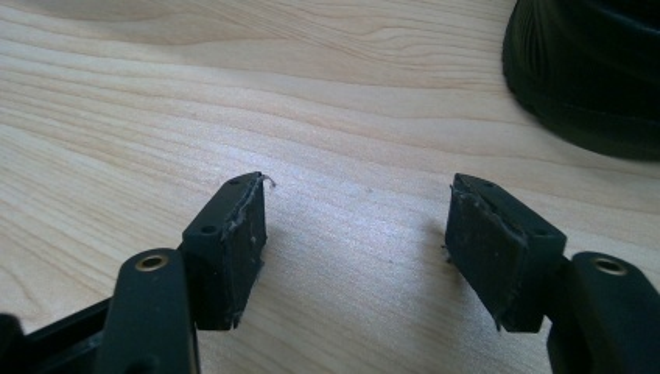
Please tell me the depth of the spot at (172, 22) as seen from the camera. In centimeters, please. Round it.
16 cm
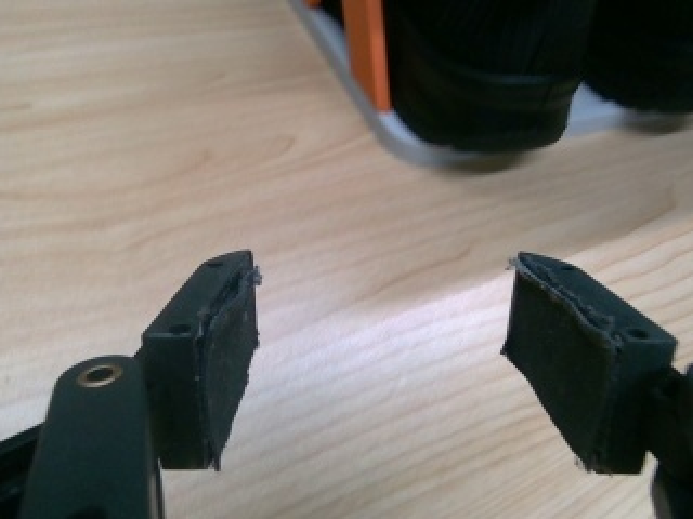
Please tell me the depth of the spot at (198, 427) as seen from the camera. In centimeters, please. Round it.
7 cm
